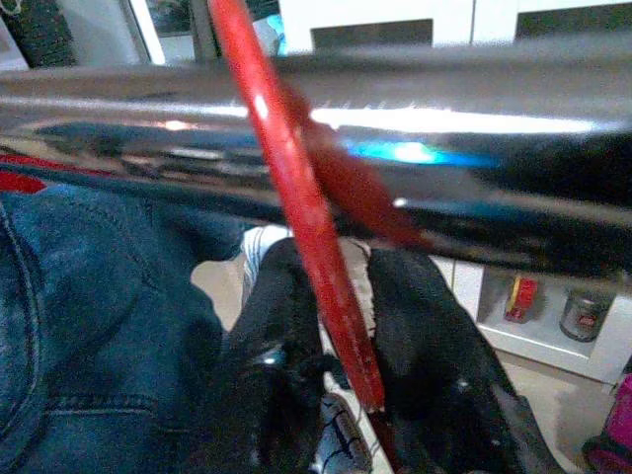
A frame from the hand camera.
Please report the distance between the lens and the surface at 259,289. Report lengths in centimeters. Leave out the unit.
7.3

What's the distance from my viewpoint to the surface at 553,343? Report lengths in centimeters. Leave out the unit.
88.6

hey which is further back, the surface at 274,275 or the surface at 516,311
surface at 516,311

